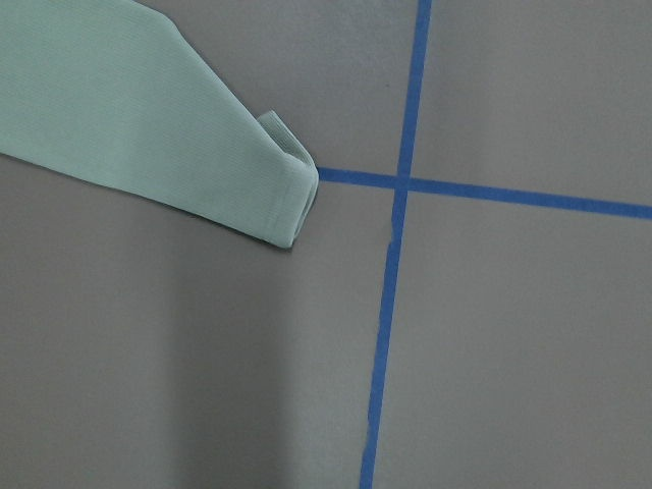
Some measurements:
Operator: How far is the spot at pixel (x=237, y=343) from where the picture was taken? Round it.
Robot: Measured from the camera, the spot at pixel (x=237, y=343) is 15 inches away.
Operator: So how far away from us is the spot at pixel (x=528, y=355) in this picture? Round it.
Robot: From where the picture was taken, the spot at pixel (x=528, y=355) is about 14 inches away.
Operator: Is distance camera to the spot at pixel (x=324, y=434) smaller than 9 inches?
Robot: no
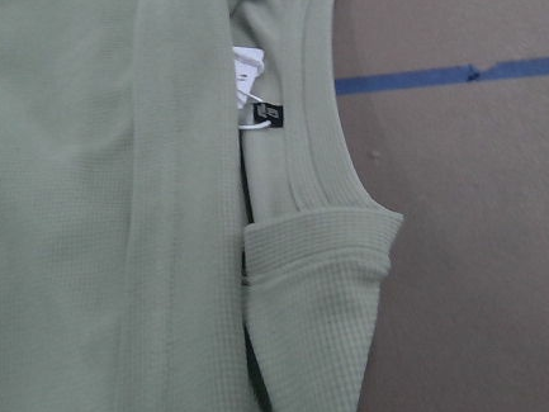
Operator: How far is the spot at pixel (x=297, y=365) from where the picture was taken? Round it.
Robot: Measured from the camera, the spot at pixel (x=297, y=365) is 7 inches away.
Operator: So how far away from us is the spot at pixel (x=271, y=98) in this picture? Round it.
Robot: From where the picture was taken, the spot at pixel (x=271, y=98) is about 11 inches away.
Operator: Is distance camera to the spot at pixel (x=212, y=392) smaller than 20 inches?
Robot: yes
